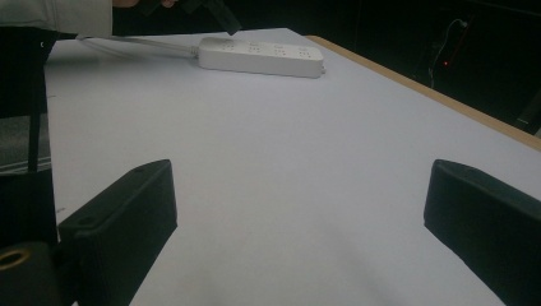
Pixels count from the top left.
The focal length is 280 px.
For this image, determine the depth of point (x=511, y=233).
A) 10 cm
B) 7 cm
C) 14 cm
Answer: B) 7 cm
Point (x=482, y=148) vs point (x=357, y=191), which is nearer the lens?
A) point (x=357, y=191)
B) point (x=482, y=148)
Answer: A) point (x=357, y=191)
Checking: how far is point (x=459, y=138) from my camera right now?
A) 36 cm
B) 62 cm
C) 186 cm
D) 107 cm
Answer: A) 36 cm
